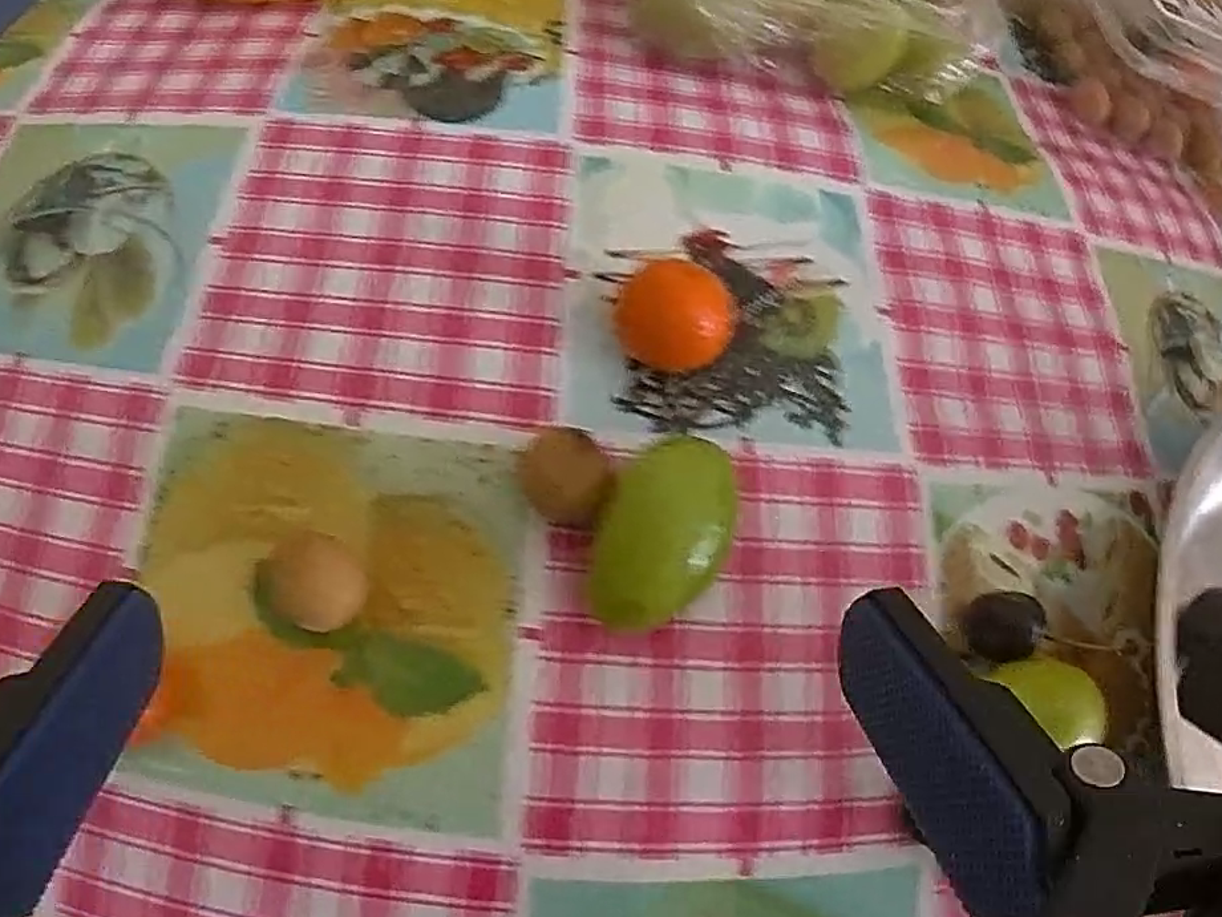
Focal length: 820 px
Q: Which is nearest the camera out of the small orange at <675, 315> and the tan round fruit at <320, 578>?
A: From the camera's viewpoint, the closer of the small orange at <675, 315> and the tan round fruit at <320, 578> is the tan round fruit.
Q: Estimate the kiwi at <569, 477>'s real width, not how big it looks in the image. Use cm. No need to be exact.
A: To fit around the kiwi at <569, 477>, the fingers should spread 3 cm.
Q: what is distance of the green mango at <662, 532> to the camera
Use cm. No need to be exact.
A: From the viewpoint of this photo, the green mango at <662, 532> is 20 cm away.
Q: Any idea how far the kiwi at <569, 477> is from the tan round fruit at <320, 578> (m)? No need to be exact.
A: The direct distance between the kiwi at <569, 477> and the tan round fruit at <320, 578> works out to 0.07 m.
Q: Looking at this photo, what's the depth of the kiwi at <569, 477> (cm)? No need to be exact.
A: The distance from the camera to the kiwi at <569, 477> is 22 cm.
